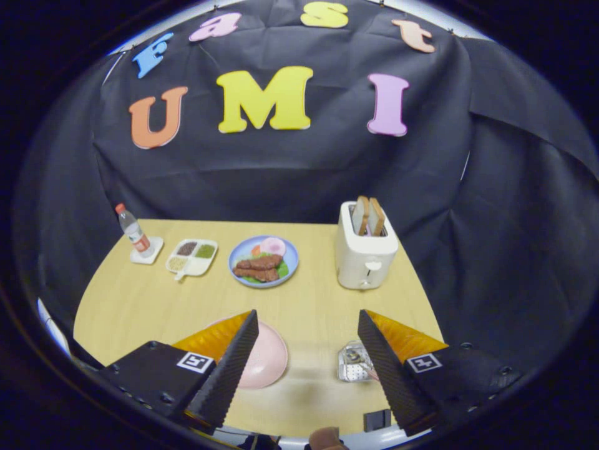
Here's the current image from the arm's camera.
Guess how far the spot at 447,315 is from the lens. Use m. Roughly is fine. 0.77
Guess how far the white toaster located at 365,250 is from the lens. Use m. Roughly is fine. 0.40
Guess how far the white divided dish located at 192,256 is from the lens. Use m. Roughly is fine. 0.56
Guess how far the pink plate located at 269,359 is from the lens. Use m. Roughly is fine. 0.32
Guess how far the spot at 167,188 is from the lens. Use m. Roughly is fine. 0.72
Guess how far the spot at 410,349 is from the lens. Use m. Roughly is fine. 0.07
